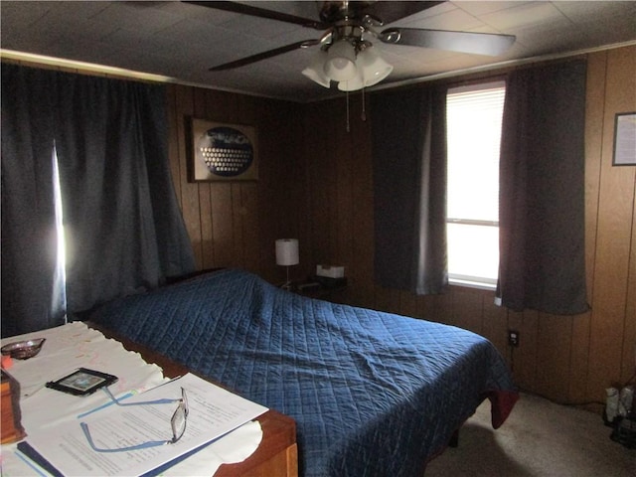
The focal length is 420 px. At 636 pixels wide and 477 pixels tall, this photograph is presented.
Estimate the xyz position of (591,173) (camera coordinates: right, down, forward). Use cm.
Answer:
(170, -41, 261)

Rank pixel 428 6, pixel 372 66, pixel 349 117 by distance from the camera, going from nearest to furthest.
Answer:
pixel 428 6 → pixel 372 66 → pixel 349 117

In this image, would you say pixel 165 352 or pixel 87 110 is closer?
pixel 165 352

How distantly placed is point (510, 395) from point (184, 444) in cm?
195

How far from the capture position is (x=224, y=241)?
11.5 ft

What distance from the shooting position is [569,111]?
259cm

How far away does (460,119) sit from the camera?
124 inches

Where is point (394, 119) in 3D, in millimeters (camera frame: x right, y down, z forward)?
(605, -945, 3340)

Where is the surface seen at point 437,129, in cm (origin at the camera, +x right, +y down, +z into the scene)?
(89, -81, 311)

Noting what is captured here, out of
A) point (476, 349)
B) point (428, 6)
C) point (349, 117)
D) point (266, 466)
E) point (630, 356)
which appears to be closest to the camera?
point (266, 466)

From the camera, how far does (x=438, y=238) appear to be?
126 inches

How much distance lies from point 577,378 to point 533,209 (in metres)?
1.15

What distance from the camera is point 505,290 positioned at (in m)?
2.89

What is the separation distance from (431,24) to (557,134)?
1212 millimetres

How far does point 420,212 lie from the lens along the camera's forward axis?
3.21 m

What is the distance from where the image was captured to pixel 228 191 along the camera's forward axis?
11.4 ft

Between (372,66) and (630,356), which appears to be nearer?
(372,66)

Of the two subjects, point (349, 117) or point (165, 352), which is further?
point (349, 117)

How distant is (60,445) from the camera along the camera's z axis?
101 cm

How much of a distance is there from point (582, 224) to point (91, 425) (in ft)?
9.15

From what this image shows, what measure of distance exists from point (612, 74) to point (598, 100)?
157 millimetres

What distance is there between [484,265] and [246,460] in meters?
2.62

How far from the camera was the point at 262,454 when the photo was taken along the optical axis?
1021 mm
